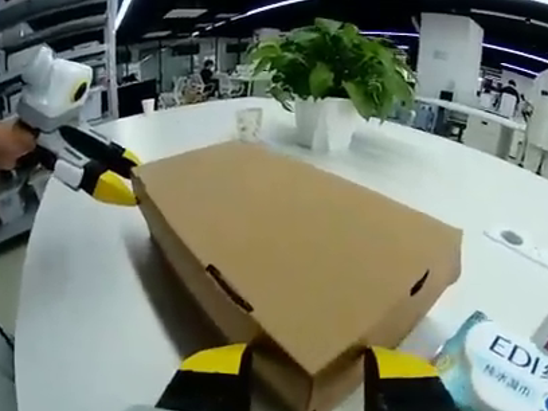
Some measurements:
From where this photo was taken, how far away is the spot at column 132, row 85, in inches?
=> 88.3 in.
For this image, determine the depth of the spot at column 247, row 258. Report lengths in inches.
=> 5.6 in.
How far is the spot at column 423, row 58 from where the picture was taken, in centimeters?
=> 426.3 cm.
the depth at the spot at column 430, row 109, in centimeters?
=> 349.9 cm.
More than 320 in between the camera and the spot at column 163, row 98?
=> No.
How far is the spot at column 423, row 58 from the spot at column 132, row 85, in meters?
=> 4.847 m.
